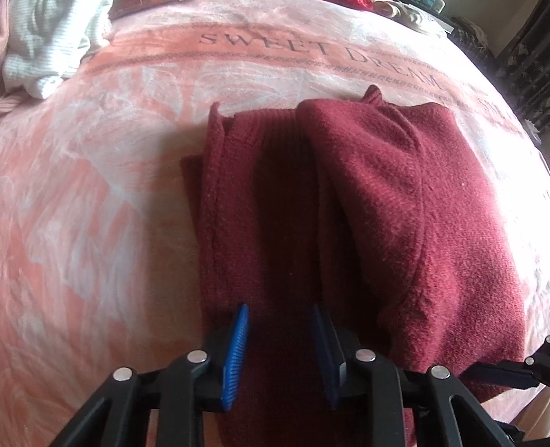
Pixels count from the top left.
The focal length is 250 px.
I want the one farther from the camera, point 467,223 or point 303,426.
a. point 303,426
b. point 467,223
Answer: b
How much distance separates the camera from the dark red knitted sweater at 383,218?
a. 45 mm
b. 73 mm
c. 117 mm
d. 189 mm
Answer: c
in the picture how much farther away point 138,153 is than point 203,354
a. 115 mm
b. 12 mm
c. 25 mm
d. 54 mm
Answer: a
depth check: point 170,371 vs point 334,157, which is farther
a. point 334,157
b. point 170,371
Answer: a
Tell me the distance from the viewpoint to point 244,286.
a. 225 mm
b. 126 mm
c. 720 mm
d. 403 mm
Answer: b
